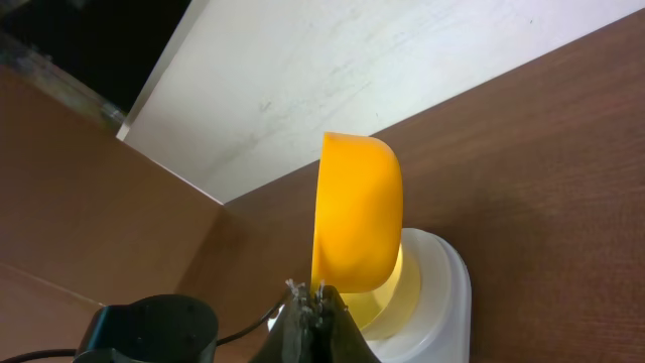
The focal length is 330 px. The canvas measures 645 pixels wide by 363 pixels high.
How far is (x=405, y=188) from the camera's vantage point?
474mm

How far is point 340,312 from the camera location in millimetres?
74

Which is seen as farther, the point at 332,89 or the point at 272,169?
the point at 272,169

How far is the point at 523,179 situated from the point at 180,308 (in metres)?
0.34

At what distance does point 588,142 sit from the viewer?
316 millimetres

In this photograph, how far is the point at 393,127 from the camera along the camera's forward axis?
1.967 feet

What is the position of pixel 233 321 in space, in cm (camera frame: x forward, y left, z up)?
(60.1, 15.9, -25.8)

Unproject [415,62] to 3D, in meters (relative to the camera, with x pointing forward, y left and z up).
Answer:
(0.496, -0.146, 0.181)

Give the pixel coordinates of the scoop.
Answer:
(358,213)

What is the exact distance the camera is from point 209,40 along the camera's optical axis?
23.06 inches

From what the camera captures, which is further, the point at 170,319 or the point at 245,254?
the point at 245,254

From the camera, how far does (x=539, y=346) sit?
0.25 meters

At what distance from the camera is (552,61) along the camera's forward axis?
413 mm

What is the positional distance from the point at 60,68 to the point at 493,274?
1.18 m

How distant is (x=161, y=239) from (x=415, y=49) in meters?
0.85

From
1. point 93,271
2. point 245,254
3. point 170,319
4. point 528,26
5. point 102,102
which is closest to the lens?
point 170,319

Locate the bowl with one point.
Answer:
[398, 287]

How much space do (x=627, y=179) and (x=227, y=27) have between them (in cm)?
56.4

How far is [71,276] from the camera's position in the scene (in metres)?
0.80
